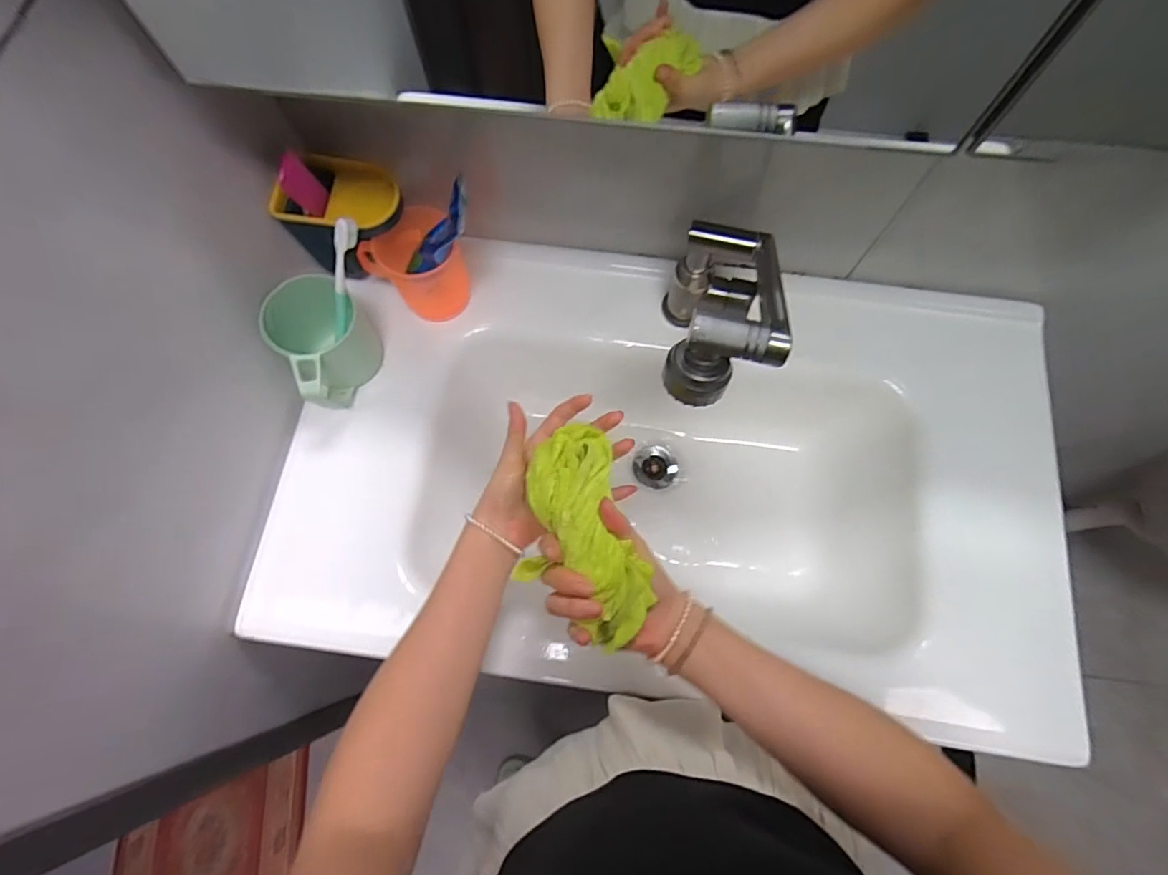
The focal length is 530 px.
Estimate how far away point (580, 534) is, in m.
0.370
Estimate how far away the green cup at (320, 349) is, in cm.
54.6
